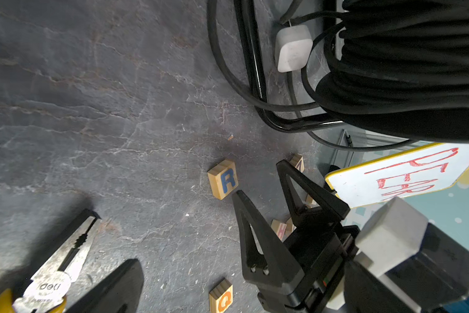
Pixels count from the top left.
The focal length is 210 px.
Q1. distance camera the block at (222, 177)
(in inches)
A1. Approximately 9 inches.

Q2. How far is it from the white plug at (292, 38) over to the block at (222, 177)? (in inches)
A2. Approximately 6 inches.

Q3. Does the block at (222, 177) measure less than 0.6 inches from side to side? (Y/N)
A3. N.

